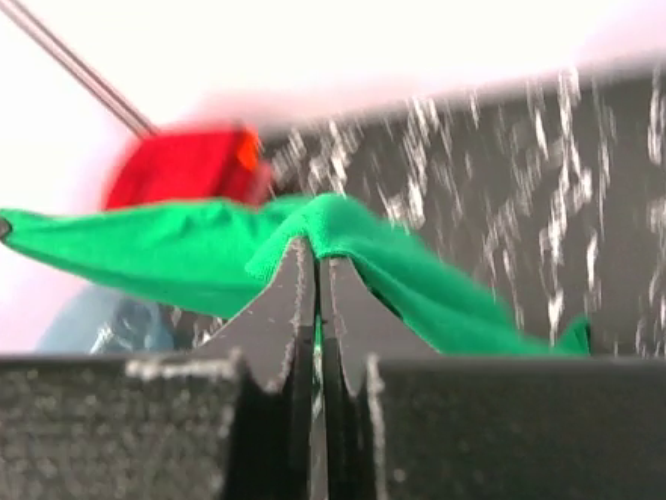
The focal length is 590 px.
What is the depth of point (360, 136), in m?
0.932
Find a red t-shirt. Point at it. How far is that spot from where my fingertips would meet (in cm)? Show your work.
Where the fingertips would meet: pixel (317, 249), depth ≈ 14.9 cm
Red t-shirt: pixel (180, 166), depth ≈ 94.3 cm
Forward = object depth - fingertip depth = 94.3 - 14.9 = 79.4 cm
Right of the fingertips ≈ -22.8 cm
Down from the fingertips ≈ -2.9 cm
Straight-line distance = sqrt(forward^2 + right^2 + down^2) = sqrt(79.4^2 + (-22.8)^2 + (-2.9)^2) = 82.7 cm
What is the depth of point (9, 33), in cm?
92.9
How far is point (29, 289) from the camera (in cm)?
92.8
